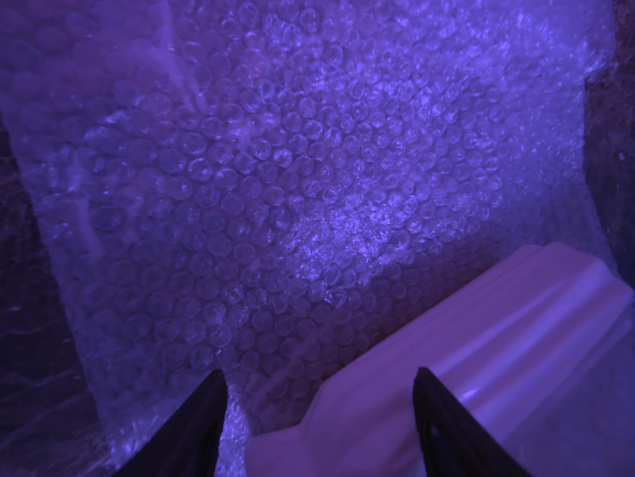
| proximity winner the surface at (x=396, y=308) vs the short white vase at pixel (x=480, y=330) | The short white vase at pixel (x=480, y=330) |
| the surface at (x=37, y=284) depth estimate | 10.2 cm |
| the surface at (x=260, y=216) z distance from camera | 12.7 cm |
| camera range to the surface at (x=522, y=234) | 18.2 cm |
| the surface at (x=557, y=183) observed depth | 19.4 cm |
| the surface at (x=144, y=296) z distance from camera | 11.4 cm |
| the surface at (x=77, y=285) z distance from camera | 10.6 cm |
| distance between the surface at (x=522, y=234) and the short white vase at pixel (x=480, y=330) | 10.7 cm |
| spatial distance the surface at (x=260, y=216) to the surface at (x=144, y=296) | 5.8 cm |
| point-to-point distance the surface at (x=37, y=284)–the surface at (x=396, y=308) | 16.2 cm |
